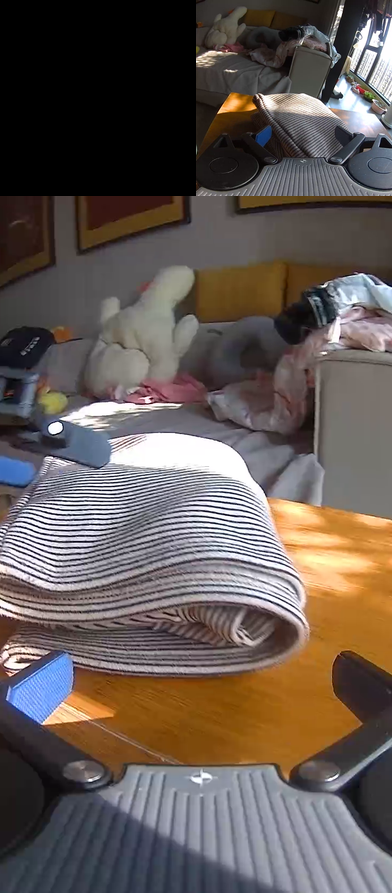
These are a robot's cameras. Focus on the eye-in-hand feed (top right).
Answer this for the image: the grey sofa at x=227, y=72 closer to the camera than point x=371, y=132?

no

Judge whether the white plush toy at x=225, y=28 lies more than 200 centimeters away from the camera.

no

